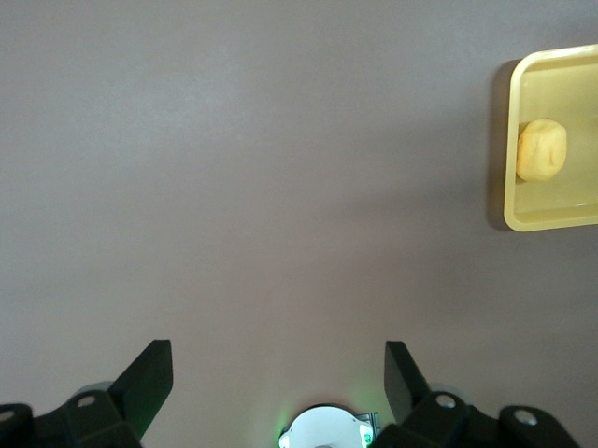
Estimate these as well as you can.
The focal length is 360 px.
Locate the potato and estimate the distance from the camera (centimeters).
(542, 150), 52.0 centimetres
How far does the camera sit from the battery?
Battery not found
Give the pixel coordinates of the tray.
(550, 220)
